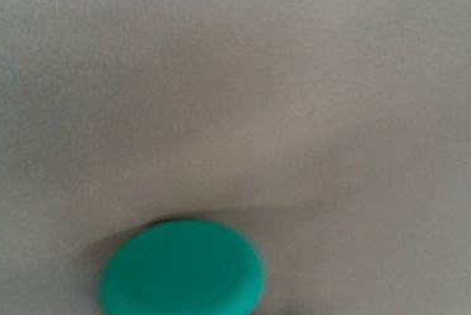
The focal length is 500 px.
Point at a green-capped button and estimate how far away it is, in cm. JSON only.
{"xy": [183, 281], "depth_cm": 11.4}
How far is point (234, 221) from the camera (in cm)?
13.7
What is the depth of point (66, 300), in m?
0.142
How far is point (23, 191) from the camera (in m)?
0.124
